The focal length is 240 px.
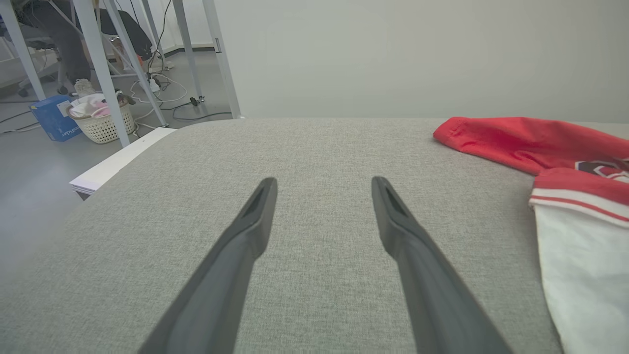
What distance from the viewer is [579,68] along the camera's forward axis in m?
0.50

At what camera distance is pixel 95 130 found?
1.07 m

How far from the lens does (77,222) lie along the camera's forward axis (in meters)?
0.26

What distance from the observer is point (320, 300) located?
0.17m

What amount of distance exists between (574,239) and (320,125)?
31.4 cm

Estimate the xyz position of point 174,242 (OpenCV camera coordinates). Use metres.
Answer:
(-0.128, 0.067, 0.217)

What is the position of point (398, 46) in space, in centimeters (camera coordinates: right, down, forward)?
(18.9, -27.5, 53.4)

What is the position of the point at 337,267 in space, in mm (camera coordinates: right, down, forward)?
(18, 78, 189)

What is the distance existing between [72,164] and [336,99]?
121.3 centimetres

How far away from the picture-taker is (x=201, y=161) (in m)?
0.32

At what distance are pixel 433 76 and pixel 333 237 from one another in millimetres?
521

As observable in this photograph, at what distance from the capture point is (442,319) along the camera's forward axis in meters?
0.05

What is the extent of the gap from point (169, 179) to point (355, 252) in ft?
0.80

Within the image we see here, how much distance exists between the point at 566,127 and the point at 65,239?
53.0 centimetres

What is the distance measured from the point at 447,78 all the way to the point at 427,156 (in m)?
0.37

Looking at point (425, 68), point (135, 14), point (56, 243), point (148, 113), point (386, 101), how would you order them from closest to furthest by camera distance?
point (56, 243) < point (425, 68) < point (386, 101) < point (148, 113) < point (135, 14)

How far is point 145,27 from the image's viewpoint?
2.06 m

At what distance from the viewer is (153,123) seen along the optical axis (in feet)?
4.14

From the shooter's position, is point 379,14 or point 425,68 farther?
point 425,68

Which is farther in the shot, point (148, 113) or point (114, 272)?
point (148, 113)

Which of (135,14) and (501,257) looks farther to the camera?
(135,14)

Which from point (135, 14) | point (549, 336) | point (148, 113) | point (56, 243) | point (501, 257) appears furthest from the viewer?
point (135, 14)

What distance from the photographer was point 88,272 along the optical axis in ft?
0.65
